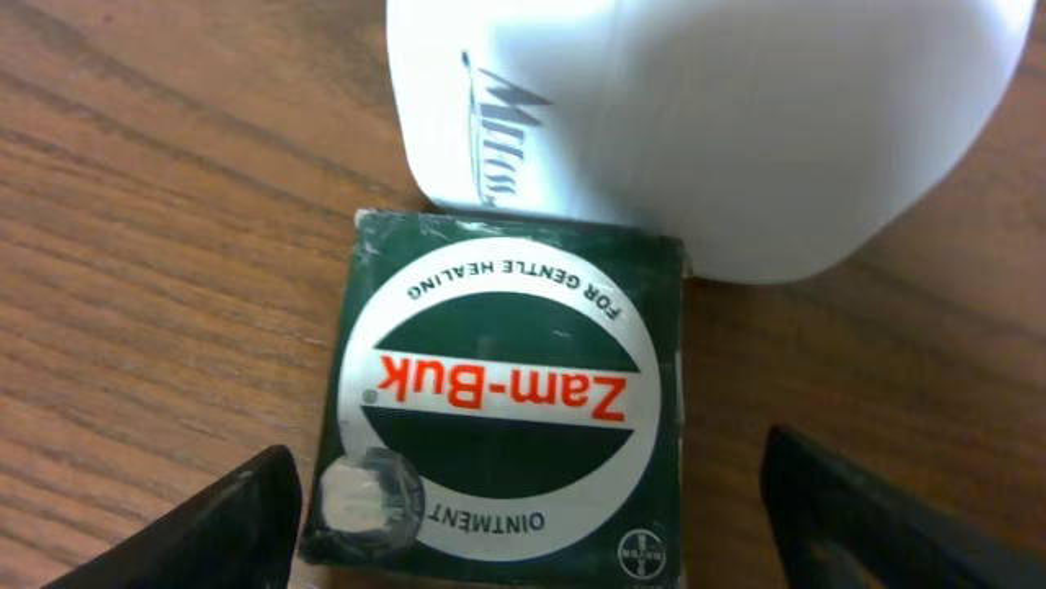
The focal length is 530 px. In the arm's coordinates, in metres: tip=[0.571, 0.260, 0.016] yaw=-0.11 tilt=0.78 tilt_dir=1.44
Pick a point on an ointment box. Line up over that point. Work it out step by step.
Ointment box: at (510, 408)
Going straight down, the gripper lands at: (517, 487)
Error right in the picture ≈ -0.001 m
Error up in the picture ≈ 0.013 m
Picture right, in the arm's axes = (cos(yaw), sin(yaw)) = (cos(-0.11), sin(-0.11)) = (0.994, -0.110)
Picture up, in the arm's axes = (-sin(yaw), cos(yaw)) = (0.110, 0.994)
Move = error right × picture right + error up × picture up = -0.001 × (0.994, -0.110) + 0.013 × (0.110, 0.994) = (0.000, 0.013) m
Target = tip + move = (0.571, 0.260) + (0.000, 0.013) = (0.571, 0.273) m
Distance to move = √(0.000² + 0.013²) = 0.013 m
Lined up before moving (within 0.02 m)? 0.013 < 0.02, so yes
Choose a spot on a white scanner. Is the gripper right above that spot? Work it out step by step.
White scanner: at (718, 113)
Going straight down, the gripper lands at: (517, 487)
Error right in the picture ≈ 0.029 m
Error up in the picture ≈ 0.053 m
Picture right, in the arm's axes = (cos(yaw), sin(yaw)) = (cos(-0.11), sin(-0.11)) = (0.994, -0.110)
Picture up, in the arm's axes = (-sin(yaw), cos(yaw)) = (0.110, 0.994)
Move = error right × picture right + error up × picture up = 0.029 × (0.994, -0.110) + 0.053 × (0.110, 0.994) = (0.035, 0.049) m
Target = tip + move = (0.571, 0.260) + (0.035, 0.049) = (0.606, 0.309) m
Distance to move = √(0.035² + 0.049²) = 0.060 m
Lined up (within 0.02 m)? 0.060 ≥ 0.02, so no
